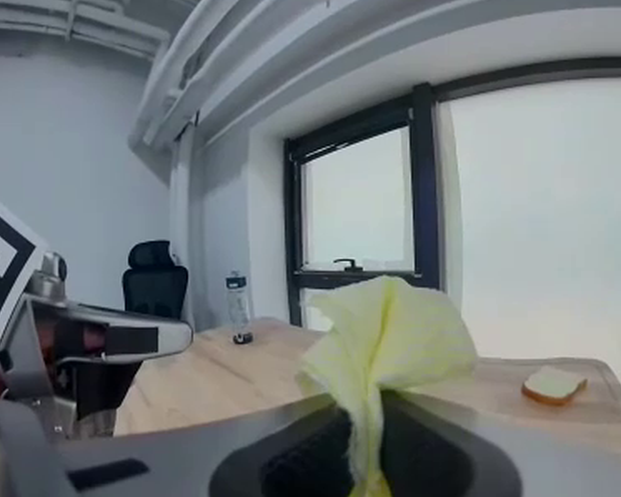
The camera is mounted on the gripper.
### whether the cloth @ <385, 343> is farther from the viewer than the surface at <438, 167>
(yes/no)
No

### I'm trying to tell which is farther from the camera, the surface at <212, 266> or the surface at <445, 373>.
The surface at <212, 266>

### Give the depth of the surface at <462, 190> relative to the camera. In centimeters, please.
~92.5 centimetres

